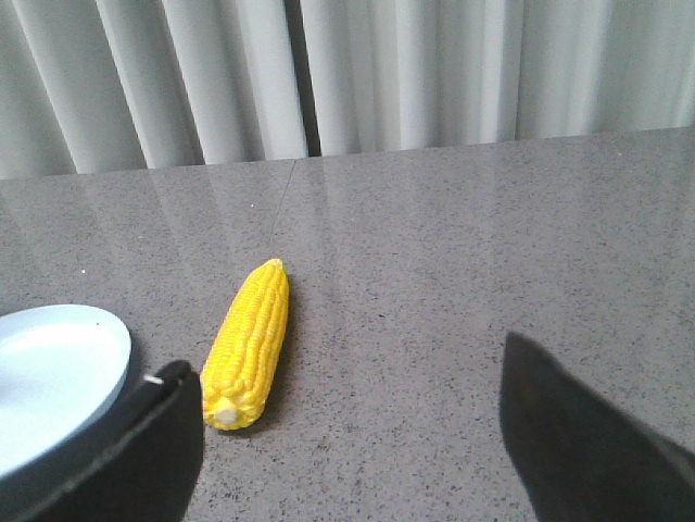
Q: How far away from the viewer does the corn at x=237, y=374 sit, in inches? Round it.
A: 14 in
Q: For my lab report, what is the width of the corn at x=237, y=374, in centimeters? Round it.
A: 5 cm
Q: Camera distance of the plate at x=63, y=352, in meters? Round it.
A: 0.45 m
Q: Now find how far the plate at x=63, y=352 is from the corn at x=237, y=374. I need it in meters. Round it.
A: 0.19 m
